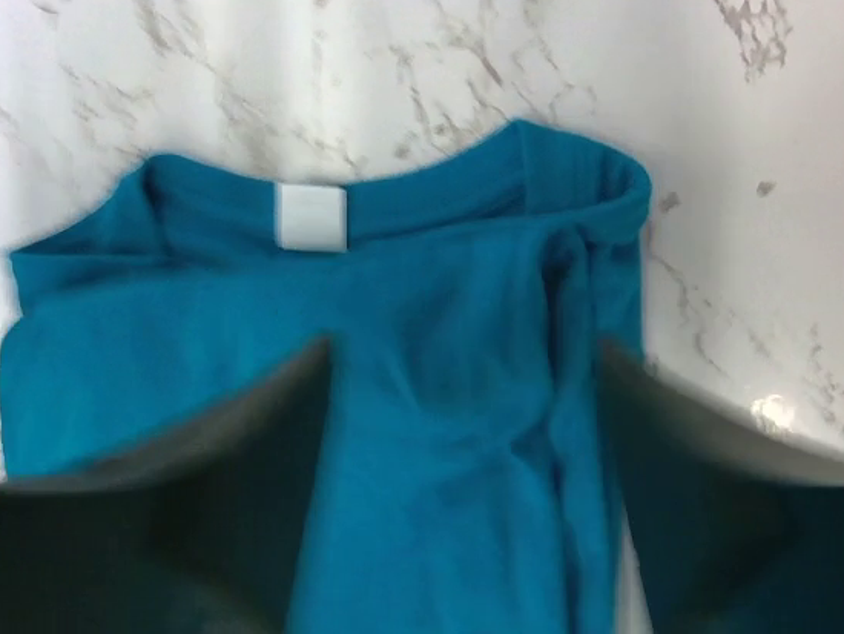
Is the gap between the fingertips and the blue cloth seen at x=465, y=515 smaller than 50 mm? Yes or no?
no
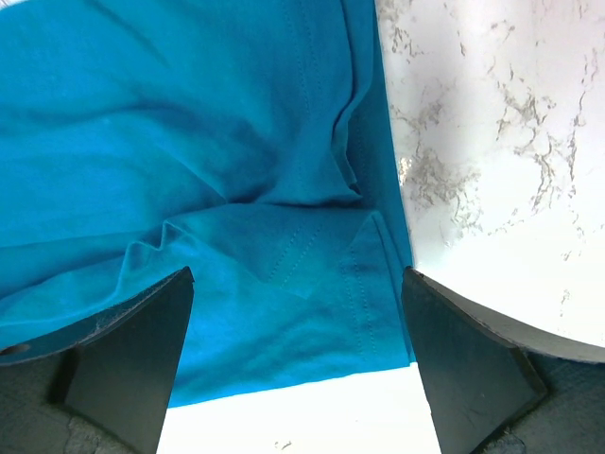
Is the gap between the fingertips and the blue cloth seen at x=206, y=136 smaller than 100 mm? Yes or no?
yes
